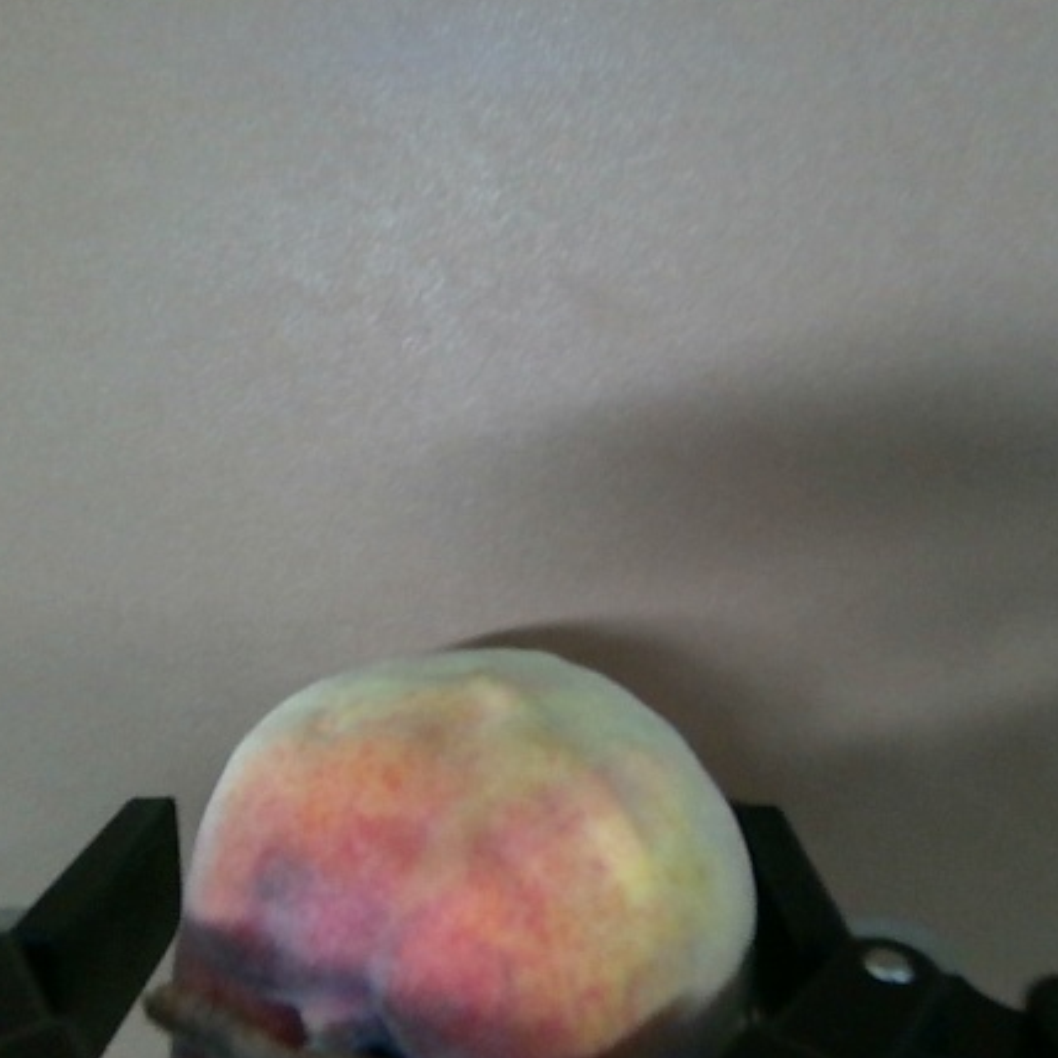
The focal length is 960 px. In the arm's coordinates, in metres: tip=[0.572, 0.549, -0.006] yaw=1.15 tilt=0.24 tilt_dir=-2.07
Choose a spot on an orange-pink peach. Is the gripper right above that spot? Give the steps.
Orange-pink peach: at (472, 859)
Spot straight below the gripper: (463, 827)
Offset right in the picture ≈ 0.018 m
Offset up in the picture ≈ 0.022 m (measured in the arm's xy plane; from this camera angle, the point appears below the landing spot)
Picture right, in the arm's axes = (cos(yaw), sin(yaw)) = (cos(1.15), sin(1.15)) = (0.408, 0.913)
Picture up, in the arm's axes = (-sin(yaw), cos(yaw)) = (-0.913, 0.408)
Move = offset right · picture right + offset up · picture up = 0.018 · (0.408, 0.913) + 0.022 · (-0.913, 0.408) = (-0.013, 0.025) m
Goal = tip + move = (0.572, 0.549) + (-0.013, 0.025) = (0.559, 0.574) m
Length of the move = √((-0.013)² + 0.025²) = 0.028 m
Lined up (within 0.02 m)? 0.028 ≥ 0.02, so no
